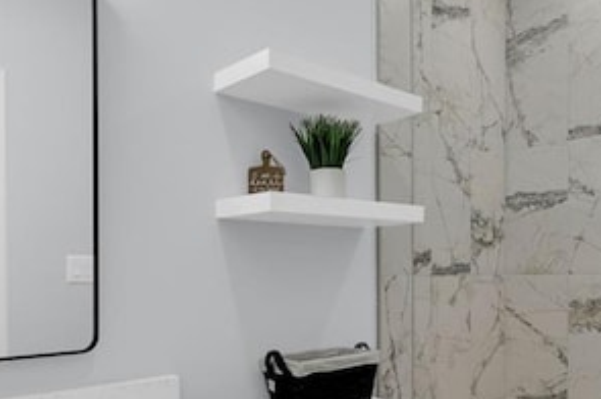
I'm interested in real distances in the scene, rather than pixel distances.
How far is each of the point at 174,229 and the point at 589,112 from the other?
73.9 inches

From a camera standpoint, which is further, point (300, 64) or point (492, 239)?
point (492, 239)

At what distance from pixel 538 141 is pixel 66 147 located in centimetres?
209

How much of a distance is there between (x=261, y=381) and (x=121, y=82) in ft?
3.02

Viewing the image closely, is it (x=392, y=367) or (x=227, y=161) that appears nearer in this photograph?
(x=227, y=161)

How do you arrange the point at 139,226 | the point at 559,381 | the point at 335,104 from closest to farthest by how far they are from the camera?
the point at 139,226
the point at 335,104
the point at 559,381

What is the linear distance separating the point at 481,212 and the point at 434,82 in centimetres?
62

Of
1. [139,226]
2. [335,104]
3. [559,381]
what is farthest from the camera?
[559,381]

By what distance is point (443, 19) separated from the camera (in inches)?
98.5

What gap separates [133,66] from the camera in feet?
4.98

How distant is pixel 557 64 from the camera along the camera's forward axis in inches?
105

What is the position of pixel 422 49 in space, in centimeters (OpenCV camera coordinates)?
(48, -58, 239)

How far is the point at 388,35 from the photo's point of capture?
87.4 inches

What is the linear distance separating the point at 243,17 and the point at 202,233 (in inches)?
25.7

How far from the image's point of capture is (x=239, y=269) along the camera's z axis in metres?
1.69

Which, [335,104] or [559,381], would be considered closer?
[335,104]

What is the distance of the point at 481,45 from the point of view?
2704 mm

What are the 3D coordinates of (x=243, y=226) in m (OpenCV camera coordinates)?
(-0.17, 0.09, 1.71)

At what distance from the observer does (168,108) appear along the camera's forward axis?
1.57 m

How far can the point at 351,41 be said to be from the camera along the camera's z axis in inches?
82.5

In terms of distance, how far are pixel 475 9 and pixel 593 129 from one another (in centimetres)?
73

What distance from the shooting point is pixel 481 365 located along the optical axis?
2525mm

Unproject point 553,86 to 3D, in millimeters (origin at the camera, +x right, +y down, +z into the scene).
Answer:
(1110, -486, 2663)
